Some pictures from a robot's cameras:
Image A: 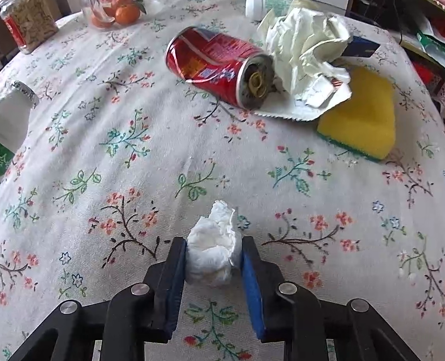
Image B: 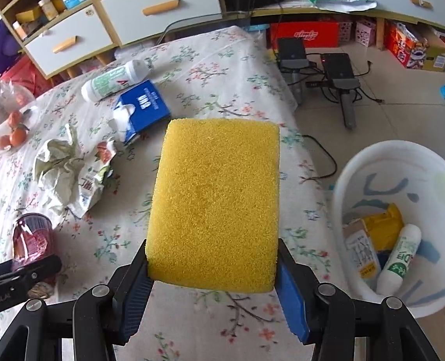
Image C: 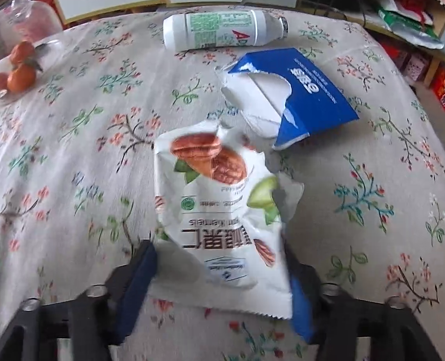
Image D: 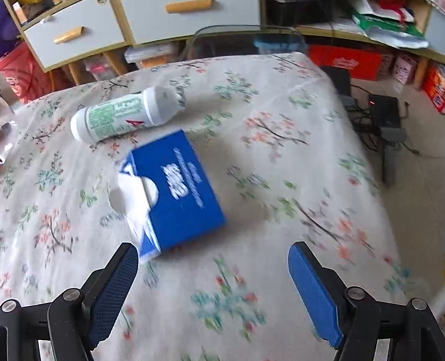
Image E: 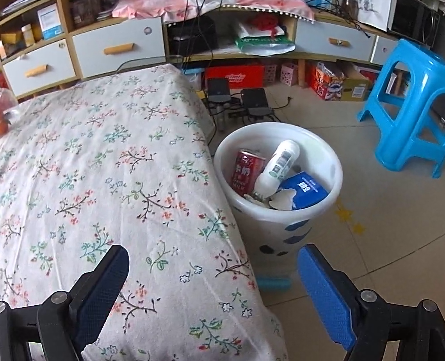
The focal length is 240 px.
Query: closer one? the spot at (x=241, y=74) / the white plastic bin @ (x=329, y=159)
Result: the white plastic bin @ (x=329, y=159)
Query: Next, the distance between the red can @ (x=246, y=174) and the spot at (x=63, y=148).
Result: 30.9 cm
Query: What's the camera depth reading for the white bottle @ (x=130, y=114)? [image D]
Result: 19.7 cm
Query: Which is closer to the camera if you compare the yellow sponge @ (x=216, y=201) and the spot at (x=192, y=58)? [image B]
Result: the yellow sponge @ (x=216, y=201)
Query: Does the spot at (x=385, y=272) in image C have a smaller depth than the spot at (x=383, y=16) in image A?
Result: yes
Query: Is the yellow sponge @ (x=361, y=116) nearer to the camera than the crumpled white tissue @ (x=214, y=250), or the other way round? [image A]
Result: the crumpled white tissue
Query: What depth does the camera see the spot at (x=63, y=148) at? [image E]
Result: 34.1 cm
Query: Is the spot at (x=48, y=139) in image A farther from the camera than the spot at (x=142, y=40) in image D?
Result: no
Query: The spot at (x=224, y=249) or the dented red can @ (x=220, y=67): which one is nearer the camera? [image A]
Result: the spot at (x=224, y=249)
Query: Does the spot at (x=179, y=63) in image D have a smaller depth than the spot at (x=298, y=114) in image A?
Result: no
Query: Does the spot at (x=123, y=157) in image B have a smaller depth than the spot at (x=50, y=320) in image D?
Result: no
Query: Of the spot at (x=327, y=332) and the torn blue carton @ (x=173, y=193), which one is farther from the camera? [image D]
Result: the torn blue carton @ (x=173, y=193)
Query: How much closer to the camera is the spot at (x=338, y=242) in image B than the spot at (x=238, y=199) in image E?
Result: 10.8 cm
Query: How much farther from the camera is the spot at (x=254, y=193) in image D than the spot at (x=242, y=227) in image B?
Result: 7.5 cm
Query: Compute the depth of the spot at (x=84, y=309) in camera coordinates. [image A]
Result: 6.7 cm
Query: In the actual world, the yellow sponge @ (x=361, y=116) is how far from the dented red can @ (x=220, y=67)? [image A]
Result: 11.0 cm
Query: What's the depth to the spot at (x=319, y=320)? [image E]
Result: 44.7 cm
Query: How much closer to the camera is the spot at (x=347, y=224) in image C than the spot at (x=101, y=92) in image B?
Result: 18.5 cm
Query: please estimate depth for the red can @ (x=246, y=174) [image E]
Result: 37.0 cm
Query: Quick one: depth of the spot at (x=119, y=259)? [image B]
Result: 20.0 cm
